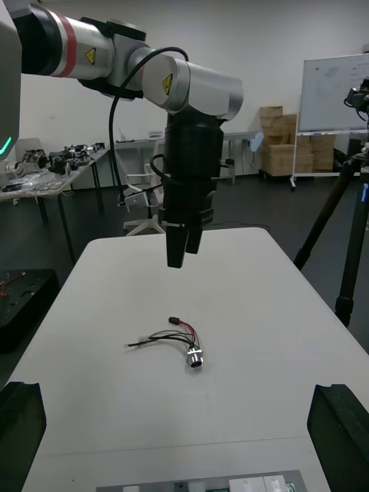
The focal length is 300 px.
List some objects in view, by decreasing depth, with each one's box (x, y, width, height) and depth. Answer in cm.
1. brown cardboard box: [313, 159, 20, 12]; 481.0 cm
2. brown cardboard box: [313, 149, 21, 13]; 475.3 cm
3. brown cardboard box: [311, 141, 23, 11]; 469.8 cm
4. brown cardboard box: [311, 135, 25, 10]; 466.0 cm
5. brown cardboard box: [261, 153, 52, 23]; 463.7 cm
6. brown cardboard box: [261, 116, 22, 12]; 456.8 cm
7. brown cardboard box: [297, 135, 14, 10]; 455.6 cm
8. brown cardboard box: [266, 145, 46, 11]; 454.4 cm
9. brown cardboard box: [282, 114, 15, 14]; 453.8 cm
10. brown cardboard box: [260, 106, 23, 12]; 451.9 cm
11. whiteboard: [298, 54, 71, 78]; 413.7 cm
12. black tripod: [294, 149, 75, 178]; 98.2 cm
13. metal connector with wires: [125, 317, 78, 51]; 68.6 cm

